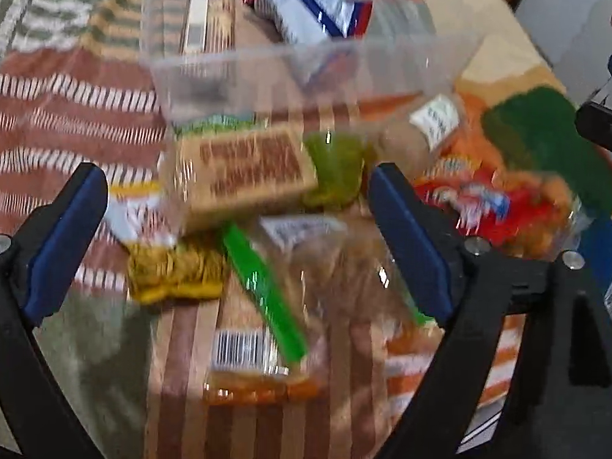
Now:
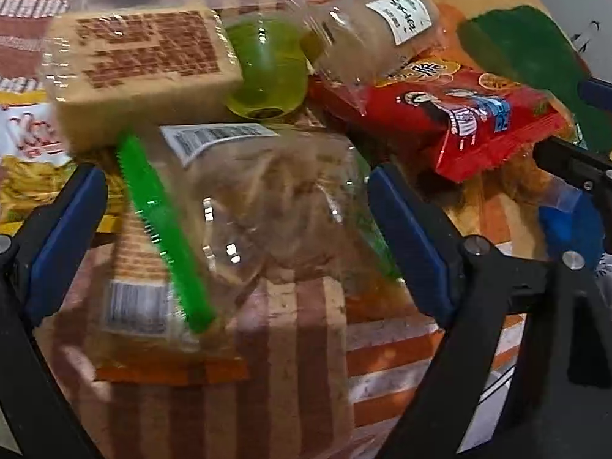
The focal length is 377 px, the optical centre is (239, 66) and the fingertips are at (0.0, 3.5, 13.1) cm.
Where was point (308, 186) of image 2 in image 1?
[366, 261]
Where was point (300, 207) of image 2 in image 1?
[360, 276]
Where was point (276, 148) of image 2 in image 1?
[345, 236]
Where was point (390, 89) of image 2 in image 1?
[424, 187]
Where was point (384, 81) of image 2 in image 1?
[420, 178]
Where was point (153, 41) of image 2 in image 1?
[255, 159]
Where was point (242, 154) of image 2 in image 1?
[323, 242]
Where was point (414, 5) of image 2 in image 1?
[446, 110]
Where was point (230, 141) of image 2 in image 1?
[314, 232]
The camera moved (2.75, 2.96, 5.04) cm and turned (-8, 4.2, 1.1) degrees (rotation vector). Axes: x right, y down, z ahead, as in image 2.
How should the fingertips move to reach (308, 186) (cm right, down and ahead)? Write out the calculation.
Same point in image 1: (366, 261)
Lens distortion: too large to triangulate
Estimated depth ≈ 11.8 cm
Right of the camera ≈ 2.3 cm
Down from the camera ≈ 4.0 cm
Offset = (right, down, depth) − fingertips = (2.3, 4.0, 11.8) − (0.0, 3.5, 13.1) = (2.3, 0.5, -1.3) cm
If I closed now, would that point be between the fingertips? maybe
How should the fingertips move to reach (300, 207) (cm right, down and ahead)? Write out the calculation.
Same point in image 1: (360, 276)
Lens distortion: too large to triangulate
Estimated depth ≈ 11.6 cm
Right of the camera ≈ 2.0 cm
Down from the camera ≈ 4.6 cm
Offset = (right, down, depth) − fingertips = (2.0, 4.6, 11.6) − (0.0, 3.5, 13.1) = (2.0, 1.1, -1.5) cm
If I closed now, would that point be between the fingertips? maybe
